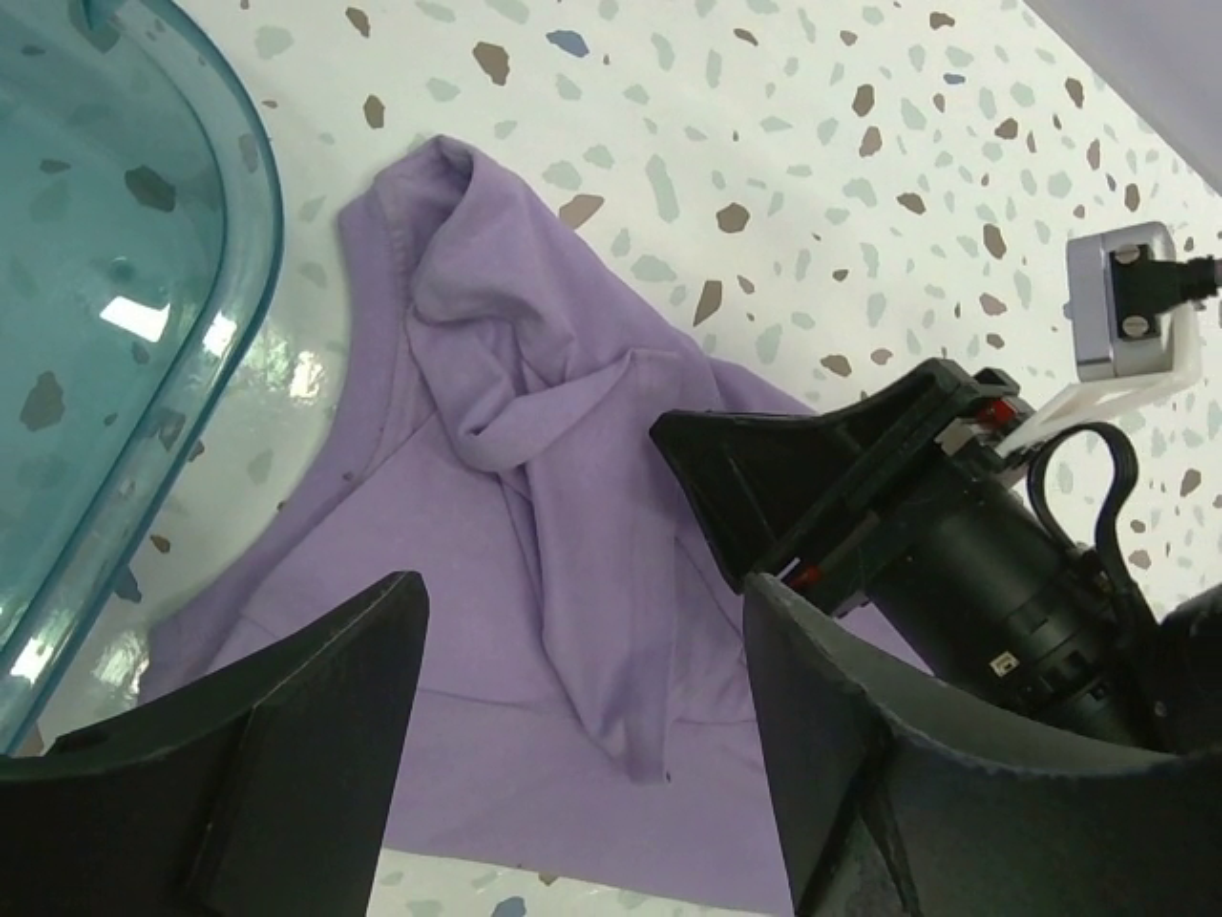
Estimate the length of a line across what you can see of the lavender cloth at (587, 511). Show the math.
Real span ≈ 23.9 cm
Edge pixels: (434, 853), (671, 327)
Span in the image = √((671 - 434)² + (853 - 327)²) = 577 px
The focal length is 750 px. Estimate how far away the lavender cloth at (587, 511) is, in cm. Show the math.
Distance = focal length · real span / span in the image = 750 · 23.9 / 577 = 31.1 cm
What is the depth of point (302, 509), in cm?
28.5
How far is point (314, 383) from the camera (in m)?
0.29
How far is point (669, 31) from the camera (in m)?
0.36
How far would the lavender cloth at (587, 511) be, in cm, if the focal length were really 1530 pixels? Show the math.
Distance = focal length · real span / span in the image = 1530 · 23.9 / 577 = 63.4 cm
